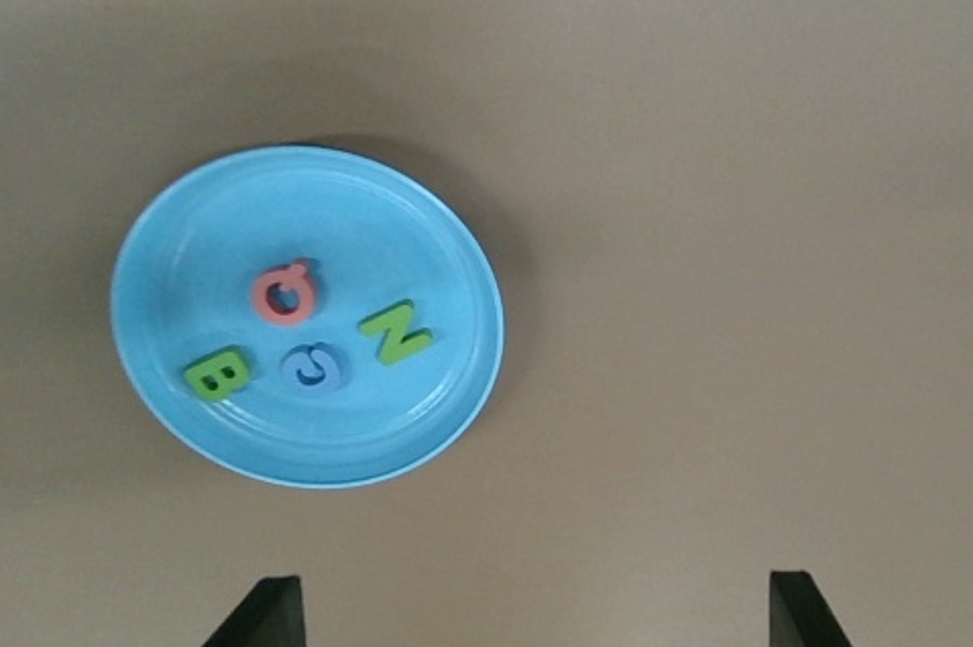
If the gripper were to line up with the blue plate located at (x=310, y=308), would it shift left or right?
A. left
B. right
A.
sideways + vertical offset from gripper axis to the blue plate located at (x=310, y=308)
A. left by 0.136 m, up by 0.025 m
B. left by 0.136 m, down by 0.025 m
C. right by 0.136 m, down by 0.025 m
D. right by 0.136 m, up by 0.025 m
A.
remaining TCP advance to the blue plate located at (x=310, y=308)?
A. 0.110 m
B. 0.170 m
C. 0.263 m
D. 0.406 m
C.
